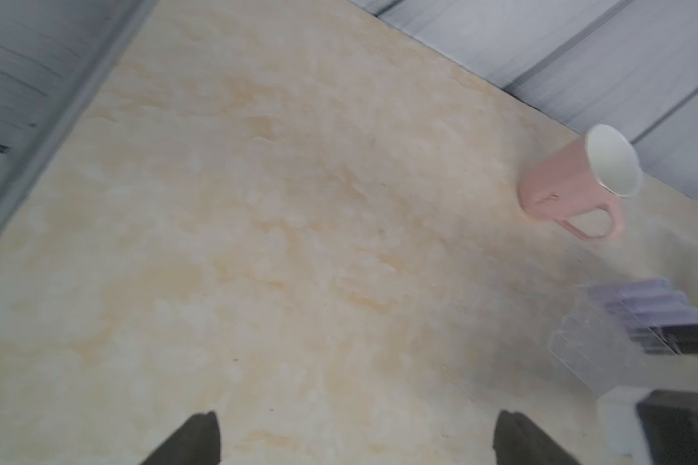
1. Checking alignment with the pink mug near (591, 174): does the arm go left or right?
Right
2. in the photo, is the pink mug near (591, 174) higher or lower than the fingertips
Higher
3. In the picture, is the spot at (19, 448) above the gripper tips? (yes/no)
No
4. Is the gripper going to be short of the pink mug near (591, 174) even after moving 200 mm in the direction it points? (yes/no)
Yes
